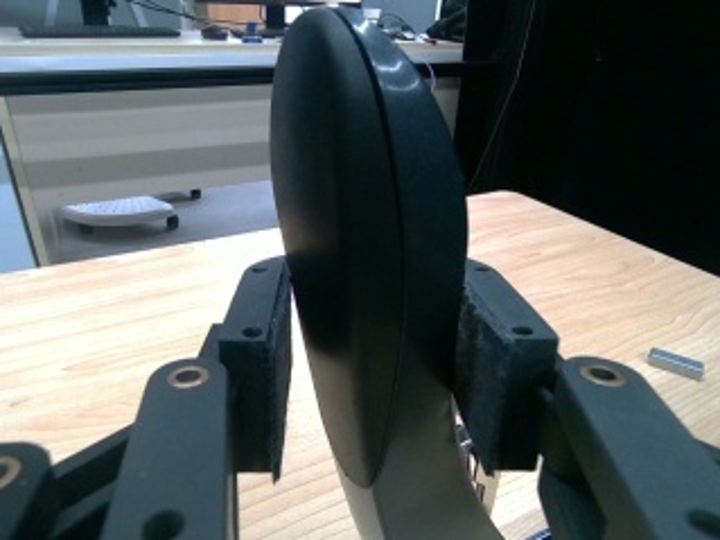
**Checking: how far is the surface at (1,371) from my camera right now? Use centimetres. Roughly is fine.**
The depth is 34 centimetres.

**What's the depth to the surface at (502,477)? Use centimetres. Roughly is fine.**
I'd estimate 31 centimetres.

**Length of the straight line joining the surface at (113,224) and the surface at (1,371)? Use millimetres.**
Straight line: 1678 millimetres.

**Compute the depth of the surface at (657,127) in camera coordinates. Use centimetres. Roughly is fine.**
Roughly 131 centimetres from the viewpoint.

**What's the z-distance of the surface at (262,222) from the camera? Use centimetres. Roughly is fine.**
I'd say 209 centimetres.

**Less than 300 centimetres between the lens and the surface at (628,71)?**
Yes

